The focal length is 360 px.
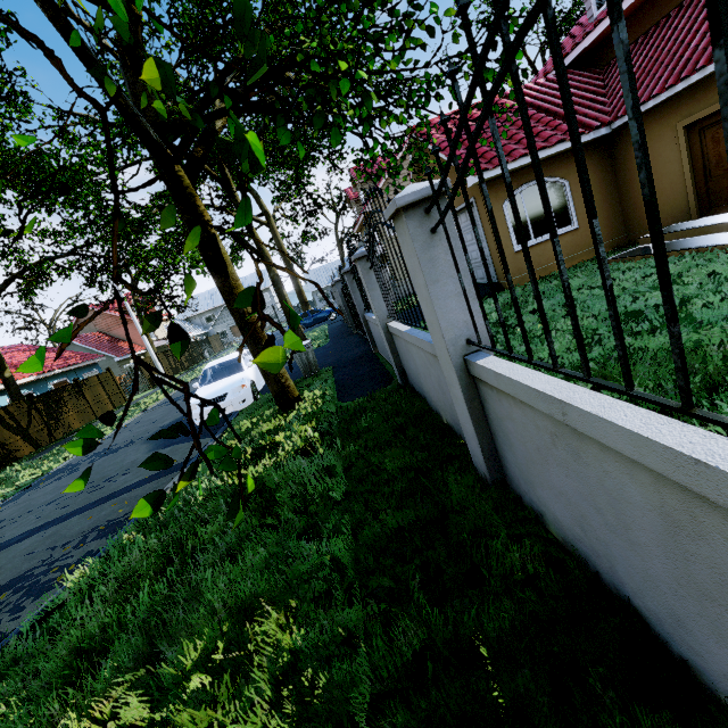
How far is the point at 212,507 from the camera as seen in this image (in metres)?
4.59

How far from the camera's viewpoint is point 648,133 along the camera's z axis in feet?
29.7

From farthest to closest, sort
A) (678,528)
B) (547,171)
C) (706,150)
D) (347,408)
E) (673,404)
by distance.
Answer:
(547,171), (706,150), (347,408), (678,528), (673,404)

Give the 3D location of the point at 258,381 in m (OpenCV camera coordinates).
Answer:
(-3.21, 0.54, 11.09)

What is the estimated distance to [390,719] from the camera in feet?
5.62

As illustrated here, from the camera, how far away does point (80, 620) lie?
11.7 feet

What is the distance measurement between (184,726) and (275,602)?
0.80 meters

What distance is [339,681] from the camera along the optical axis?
2.02 m

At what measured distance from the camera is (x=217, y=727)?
2.04 metres

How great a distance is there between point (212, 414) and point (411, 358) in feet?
13.3

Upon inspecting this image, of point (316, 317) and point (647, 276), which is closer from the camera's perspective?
point (647, 276)

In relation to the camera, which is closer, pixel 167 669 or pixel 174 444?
pixel 167 669

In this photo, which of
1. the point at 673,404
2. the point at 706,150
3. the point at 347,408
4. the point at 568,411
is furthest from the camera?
the point at 706,150

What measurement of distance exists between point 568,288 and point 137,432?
14.6 metres

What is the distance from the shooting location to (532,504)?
2.73 metres

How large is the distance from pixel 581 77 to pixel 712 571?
50.9 ft

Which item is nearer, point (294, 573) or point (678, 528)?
point (678, 528)

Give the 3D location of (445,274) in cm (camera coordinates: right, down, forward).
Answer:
(62, -69, 280)

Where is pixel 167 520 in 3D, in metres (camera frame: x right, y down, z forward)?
(-2.58, 2.06, 4.79)

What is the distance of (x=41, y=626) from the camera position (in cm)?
385

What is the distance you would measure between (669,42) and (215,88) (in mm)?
11969

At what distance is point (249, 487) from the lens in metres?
1.56

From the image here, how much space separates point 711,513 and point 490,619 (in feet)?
4.50
